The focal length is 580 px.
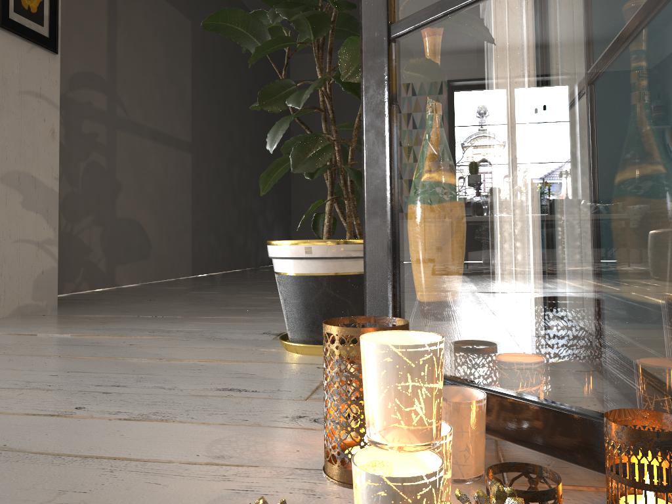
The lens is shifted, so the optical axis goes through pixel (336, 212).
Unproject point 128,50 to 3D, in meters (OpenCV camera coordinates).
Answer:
(-1.48, -1.16, 4.16)

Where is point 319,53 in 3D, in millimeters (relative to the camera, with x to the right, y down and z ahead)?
(-45, -443, 1621)

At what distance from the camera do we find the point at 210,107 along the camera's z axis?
556cm

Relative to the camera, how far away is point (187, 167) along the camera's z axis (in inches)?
198

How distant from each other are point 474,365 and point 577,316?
19 centimetres

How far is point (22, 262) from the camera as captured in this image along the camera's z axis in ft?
8.11

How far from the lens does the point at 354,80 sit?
1253 millimetres

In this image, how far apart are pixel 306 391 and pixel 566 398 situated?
54 centimetres

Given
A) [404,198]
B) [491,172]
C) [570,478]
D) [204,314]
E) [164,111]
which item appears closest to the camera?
[570,478]

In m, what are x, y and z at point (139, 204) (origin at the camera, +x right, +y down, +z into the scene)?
(-1.44, -0.06, 4.25)

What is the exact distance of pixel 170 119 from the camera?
4762mm

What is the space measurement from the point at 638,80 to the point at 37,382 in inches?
48.9

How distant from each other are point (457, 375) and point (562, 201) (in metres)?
0.32

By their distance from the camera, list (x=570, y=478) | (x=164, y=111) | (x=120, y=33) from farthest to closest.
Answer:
(x=164, y=111), (x=120, y=33), (x=570, y=478)

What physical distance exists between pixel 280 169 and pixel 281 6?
1.52 feet

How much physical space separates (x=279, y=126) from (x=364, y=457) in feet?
3.72

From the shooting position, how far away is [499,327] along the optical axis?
0.82 m

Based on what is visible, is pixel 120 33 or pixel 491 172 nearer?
pixel 491 172

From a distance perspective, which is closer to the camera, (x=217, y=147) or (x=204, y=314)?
(x=204, y=314)

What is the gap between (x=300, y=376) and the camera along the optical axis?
4.15 feet

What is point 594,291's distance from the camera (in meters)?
0.71

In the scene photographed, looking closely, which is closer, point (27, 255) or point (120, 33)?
point (27, 255)

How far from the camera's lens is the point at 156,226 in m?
4.49
